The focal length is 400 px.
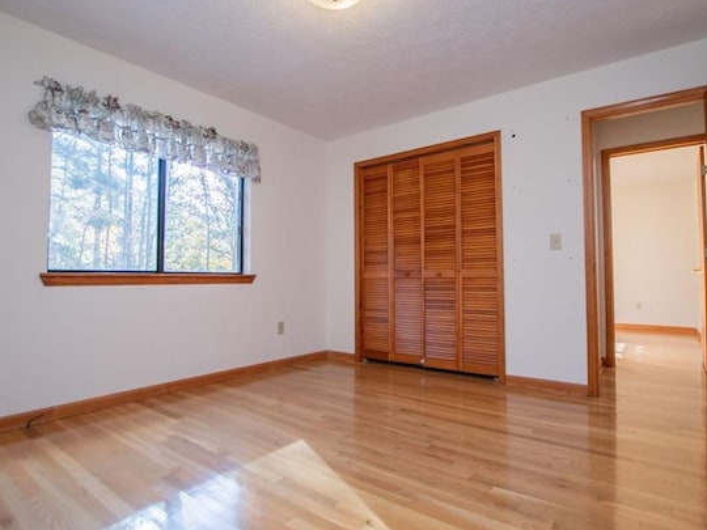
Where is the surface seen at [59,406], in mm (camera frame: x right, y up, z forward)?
(-1702, -821, 2361)

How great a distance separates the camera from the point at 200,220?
10.4ft

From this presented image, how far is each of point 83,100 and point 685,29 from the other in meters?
3.60

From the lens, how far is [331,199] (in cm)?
423

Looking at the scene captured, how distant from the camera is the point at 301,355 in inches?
154

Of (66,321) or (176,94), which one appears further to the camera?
(176,94)

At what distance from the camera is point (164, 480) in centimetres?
162

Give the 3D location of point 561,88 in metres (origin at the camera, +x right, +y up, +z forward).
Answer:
(1.53, 1.30, 2.87)

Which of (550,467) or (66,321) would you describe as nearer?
(550,467)

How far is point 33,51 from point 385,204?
2.70 m

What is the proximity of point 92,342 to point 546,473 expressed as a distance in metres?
2.60

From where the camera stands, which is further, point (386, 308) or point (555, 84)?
point (386, 308)

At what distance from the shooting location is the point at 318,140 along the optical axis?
4.19 m

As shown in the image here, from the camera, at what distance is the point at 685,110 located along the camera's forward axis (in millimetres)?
3146

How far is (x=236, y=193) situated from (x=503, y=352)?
2.57 m

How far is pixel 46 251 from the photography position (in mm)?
2340

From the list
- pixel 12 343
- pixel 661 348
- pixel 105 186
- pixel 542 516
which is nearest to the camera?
pixel 542 516

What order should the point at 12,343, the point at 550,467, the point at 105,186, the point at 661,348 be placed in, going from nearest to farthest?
1. the point at 550,467
2. the point at 12,343
3. the point at 105,186
4. the point at 661,348

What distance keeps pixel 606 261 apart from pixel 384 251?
2.05 metres

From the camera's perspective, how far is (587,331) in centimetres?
269

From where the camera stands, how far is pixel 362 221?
158 inches

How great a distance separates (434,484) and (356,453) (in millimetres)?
424

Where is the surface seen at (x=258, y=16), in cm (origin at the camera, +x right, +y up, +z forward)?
(-51, 136, 218)
